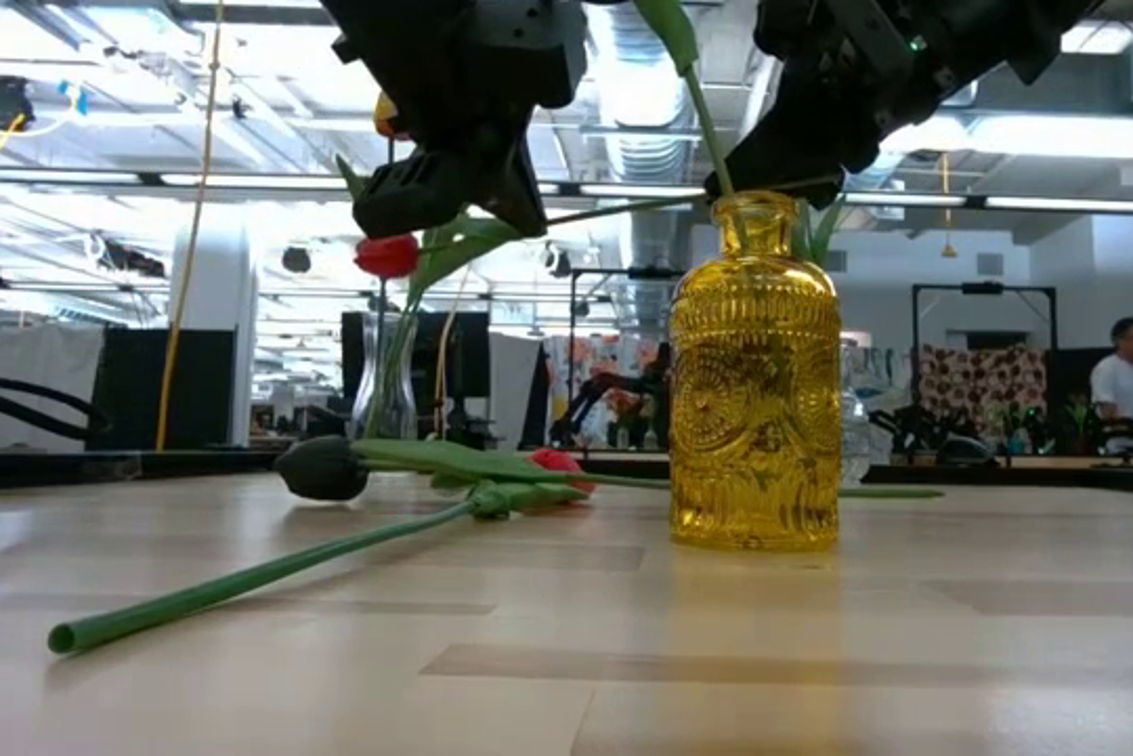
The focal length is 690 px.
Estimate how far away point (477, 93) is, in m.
0.347
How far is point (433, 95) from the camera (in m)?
0.347
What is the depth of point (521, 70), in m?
0.329
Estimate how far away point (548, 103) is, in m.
0.341
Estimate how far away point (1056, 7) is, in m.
0.402
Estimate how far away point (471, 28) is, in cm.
33.3
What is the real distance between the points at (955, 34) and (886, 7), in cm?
9.2
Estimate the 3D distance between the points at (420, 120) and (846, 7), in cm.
21.9
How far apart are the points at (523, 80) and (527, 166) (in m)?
0.088
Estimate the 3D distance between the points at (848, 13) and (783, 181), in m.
0.116
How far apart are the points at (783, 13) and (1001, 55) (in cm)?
12.8
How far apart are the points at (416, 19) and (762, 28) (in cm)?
20.7
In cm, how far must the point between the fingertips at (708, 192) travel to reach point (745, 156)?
3.2
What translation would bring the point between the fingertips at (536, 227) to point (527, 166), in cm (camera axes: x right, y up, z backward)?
0.0, 3.2, 2.6
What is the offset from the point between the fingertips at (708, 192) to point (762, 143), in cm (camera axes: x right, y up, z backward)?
2.9, 2.0, 2.4
